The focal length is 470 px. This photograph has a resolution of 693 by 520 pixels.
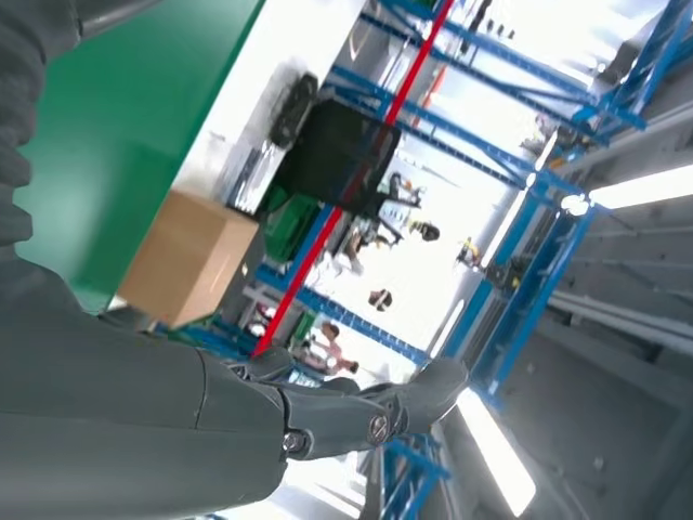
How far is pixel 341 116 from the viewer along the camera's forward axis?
192.5cm

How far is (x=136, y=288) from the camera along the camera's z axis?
78.8 cm

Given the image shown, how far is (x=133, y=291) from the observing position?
78.8 cm

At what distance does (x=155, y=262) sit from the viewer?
78.4 centimetres
